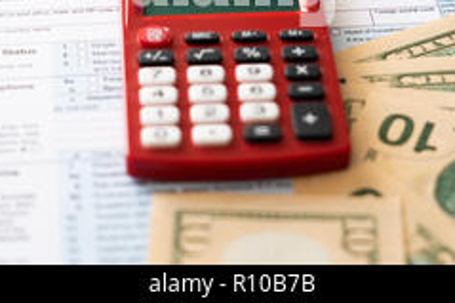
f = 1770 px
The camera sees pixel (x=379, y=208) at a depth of 48.3 cm.
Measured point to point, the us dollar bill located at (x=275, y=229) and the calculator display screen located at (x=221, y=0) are 8.2 cm apart.
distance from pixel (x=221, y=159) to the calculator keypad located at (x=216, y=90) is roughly 2.2 cm
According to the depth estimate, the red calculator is 51.0 cm from the camera.
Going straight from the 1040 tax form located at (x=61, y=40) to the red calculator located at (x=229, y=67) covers 5.4 cm.
